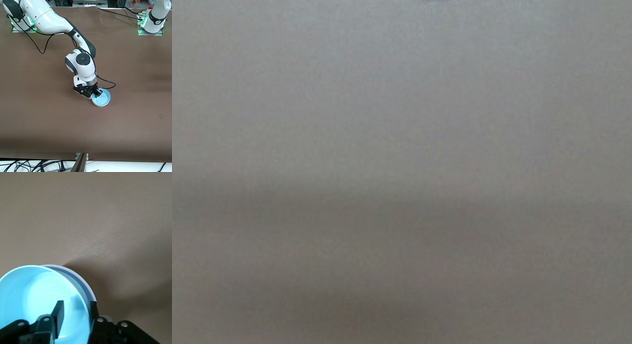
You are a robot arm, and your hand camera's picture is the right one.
distance camera to the point at <503, 153>: 0.536 m
the point at <565, 322> depth from viewpoint: 0.562 m
the point at <565, 322>–the point at <303, 93> distance: 0.284 m
the point at <348, 66> z-depth: 0.517 m
depth of the point at <227, 30>: 0.507 m
the point at <186, 133> distance from lens: 0.518 m
